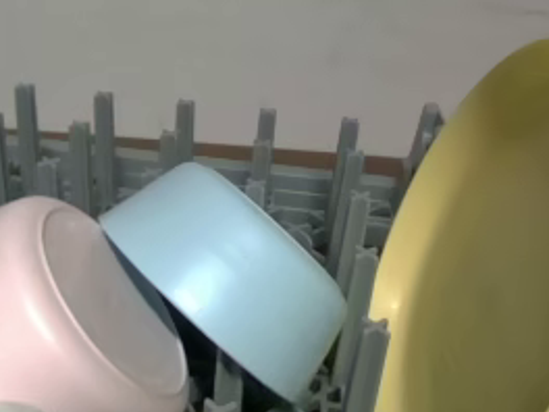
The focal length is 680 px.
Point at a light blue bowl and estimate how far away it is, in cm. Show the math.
Pixel: (202, 240)
Opposite edges: (143, 189), (323, 353)
Span in the image = sqrt((323 - 143)**2 + (353 - 189)**2) = 244 px
Physical span ~ 9.8 cm
Depth = focal length * physical span / span in the image = 680 * 9.8 / 244 = 27.3 cm
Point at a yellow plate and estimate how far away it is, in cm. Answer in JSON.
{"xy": [525, 236], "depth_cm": 27.1}
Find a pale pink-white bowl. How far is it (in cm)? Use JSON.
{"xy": [25, 321], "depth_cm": 20.2}
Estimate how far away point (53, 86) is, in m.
0.593
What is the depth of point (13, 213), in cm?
23.0
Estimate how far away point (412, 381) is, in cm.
31.3
